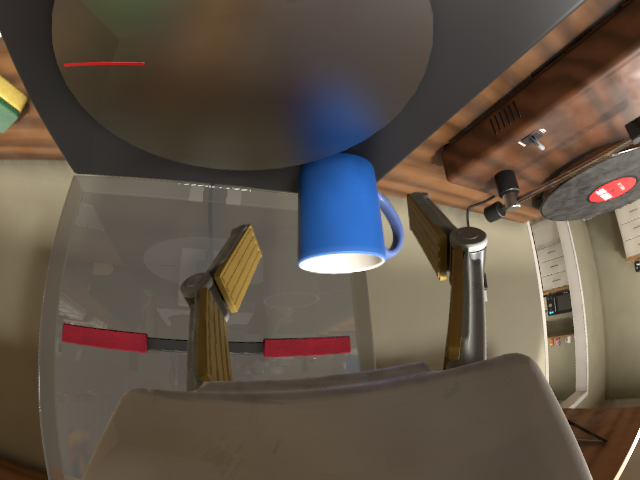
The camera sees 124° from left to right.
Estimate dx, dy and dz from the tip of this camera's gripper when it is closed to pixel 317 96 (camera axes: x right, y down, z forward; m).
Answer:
(-0.008, -0.092, 0.007)

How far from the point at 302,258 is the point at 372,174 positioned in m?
0.101

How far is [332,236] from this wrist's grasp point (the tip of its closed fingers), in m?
0.059

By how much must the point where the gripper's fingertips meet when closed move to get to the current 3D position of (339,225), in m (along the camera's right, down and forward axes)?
(0.009, -0.009, 0.061)

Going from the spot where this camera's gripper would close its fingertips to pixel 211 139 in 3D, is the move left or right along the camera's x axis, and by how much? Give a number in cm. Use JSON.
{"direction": "left", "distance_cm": 9.2}

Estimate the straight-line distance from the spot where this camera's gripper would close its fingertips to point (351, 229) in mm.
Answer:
63

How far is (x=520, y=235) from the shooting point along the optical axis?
71.0cm

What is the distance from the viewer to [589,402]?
188.8cm

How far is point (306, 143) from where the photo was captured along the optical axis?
0.756 ft

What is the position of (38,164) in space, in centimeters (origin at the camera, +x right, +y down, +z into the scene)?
(-47.8, -12.8, 33.0)

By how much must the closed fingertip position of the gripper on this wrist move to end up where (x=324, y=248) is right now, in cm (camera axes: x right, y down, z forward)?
(-0.3, 0.9, 5.8)

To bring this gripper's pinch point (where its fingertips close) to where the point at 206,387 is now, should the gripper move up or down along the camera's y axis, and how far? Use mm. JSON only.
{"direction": "down", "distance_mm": 38}

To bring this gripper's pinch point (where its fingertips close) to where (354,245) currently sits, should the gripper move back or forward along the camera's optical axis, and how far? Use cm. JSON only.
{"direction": "forward", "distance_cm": 5.6}

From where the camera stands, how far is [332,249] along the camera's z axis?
0.747ft

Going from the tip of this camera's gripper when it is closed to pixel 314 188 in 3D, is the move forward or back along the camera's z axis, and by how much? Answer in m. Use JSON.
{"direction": "forward", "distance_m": 0.079}

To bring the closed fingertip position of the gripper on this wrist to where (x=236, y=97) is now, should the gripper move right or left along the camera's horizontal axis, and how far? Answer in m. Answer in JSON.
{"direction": "left", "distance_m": 0.061}

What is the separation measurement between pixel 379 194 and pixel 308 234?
0.328 ft

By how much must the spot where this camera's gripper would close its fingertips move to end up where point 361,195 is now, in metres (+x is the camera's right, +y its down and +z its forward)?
(0.029, -0.035, 0.074)

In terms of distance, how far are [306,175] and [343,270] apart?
4.03 inches

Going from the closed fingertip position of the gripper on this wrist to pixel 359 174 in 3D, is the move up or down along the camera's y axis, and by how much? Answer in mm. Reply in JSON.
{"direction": "up", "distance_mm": 55}
